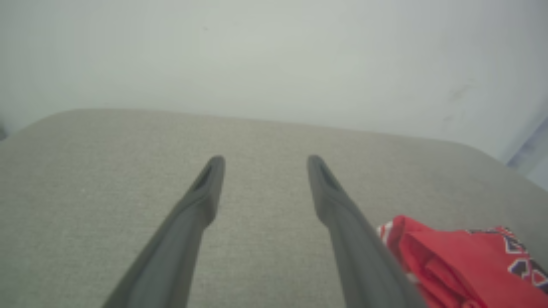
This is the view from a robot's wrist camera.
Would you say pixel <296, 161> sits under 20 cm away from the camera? No.
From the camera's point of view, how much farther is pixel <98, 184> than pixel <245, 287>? About 6.0 cm.
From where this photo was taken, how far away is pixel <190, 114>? About 44.4 cm.
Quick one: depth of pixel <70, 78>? About 52.3 cm.
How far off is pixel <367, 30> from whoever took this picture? About 56.1 cm.
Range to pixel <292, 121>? About 66.8 cm.
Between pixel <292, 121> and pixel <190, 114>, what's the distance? About 32.6 cm.
